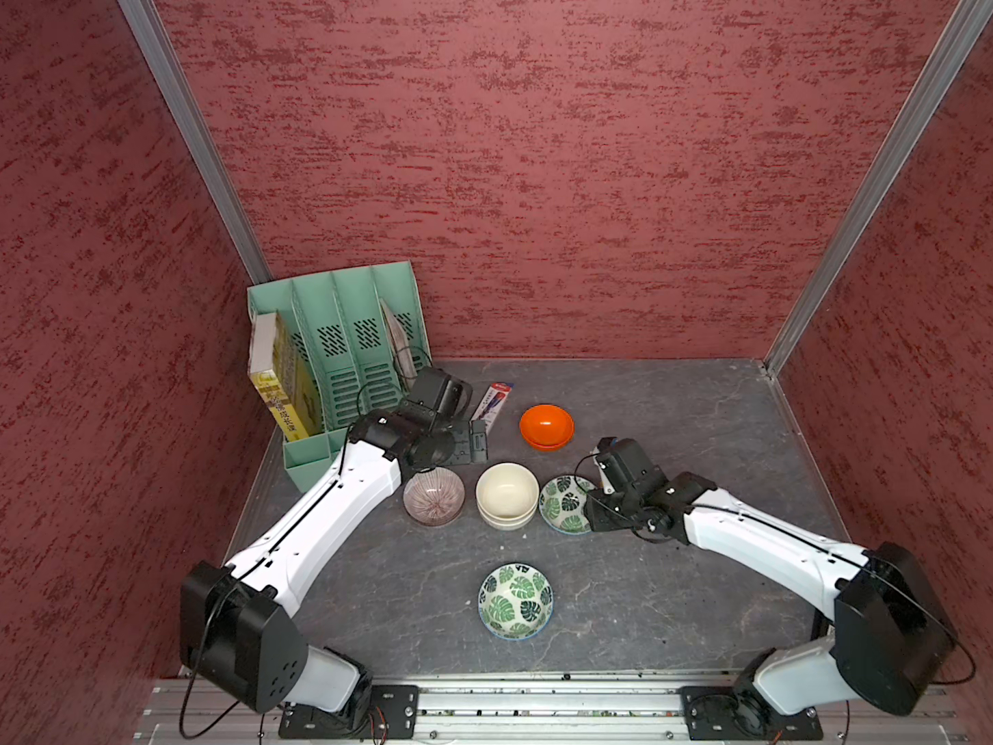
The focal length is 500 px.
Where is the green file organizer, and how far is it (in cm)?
(355, 330), 113.9 cm
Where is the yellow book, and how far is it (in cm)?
(284, 375), 89.7 cm
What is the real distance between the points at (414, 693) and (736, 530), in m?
0.551
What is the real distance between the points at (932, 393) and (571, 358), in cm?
71.5
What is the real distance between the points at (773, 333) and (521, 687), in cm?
97.8
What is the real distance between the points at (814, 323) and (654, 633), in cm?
77.7
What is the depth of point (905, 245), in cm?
86.1
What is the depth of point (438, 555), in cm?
91.7
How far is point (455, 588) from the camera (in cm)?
87.8
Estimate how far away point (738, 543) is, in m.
0.544
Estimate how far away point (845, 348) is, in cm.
101.4
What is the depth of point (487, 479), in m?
0.926
